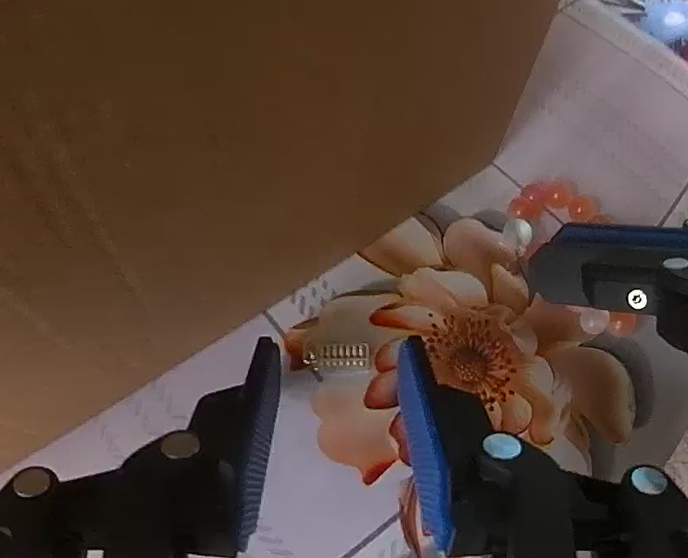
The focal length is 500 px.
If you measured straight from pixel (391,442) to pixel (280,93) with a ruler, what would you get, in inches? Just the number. 3.6
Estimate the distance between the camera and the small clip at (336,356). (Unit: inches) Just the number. 5.3
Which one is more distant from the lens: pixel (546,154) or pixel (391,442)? pixel (546,154)
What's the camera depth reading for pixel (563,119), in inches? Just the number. 7.0
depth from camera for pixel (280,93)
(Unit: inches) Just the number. 2.8
